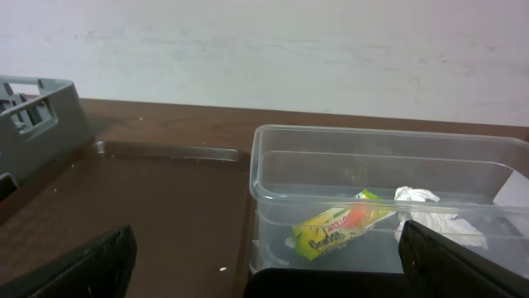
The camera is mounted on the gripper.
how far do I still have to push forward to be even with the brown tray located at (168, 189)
Looks like 23.6 cm.

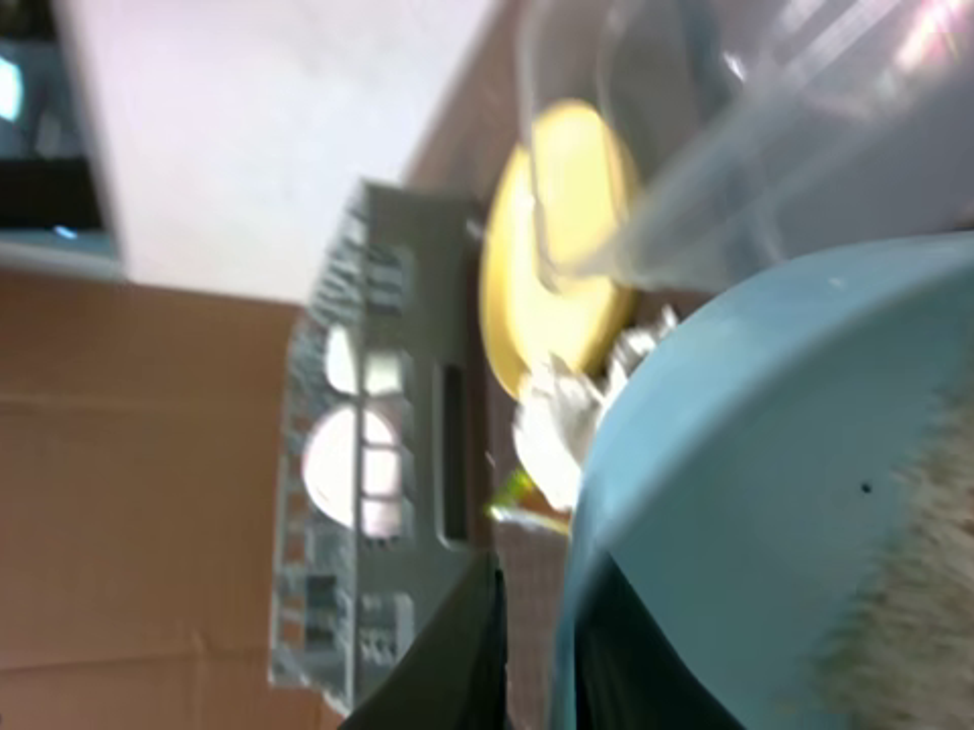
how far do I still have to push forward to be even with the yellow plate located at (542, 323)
Looks like 34.0 cm.

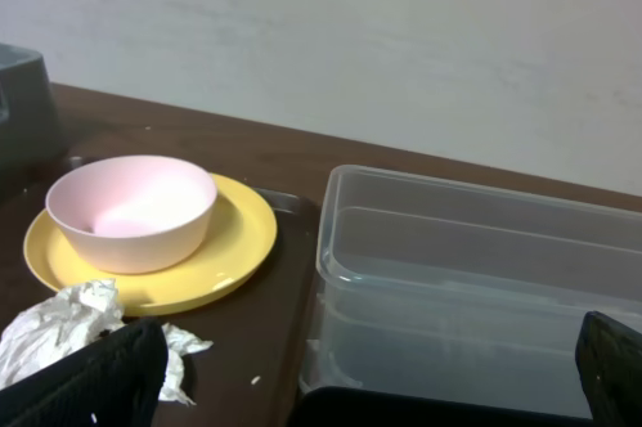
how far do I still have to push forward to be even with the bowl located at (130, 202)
Looks like 26.0 cm.

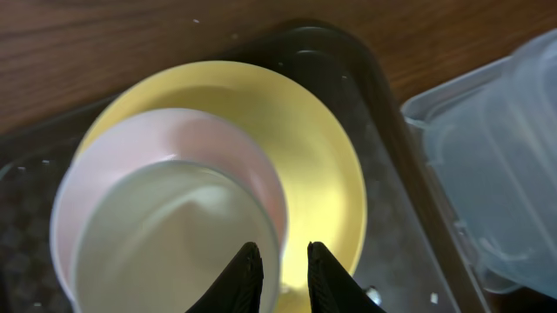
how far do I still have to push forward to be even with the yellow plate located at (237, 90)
Looks like 11.2 cm.

